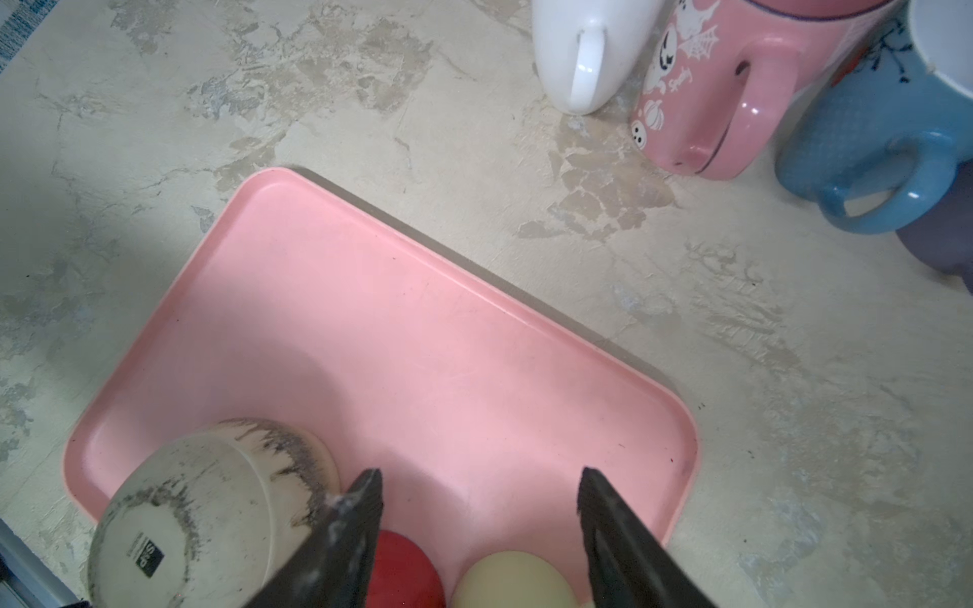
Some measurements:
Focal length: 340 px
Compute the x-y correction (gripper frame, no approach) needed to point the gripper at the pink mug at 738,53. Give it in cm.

12.3 right, 11.2 up

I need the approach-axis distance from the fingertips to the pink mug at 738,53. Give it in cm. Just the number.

12.8

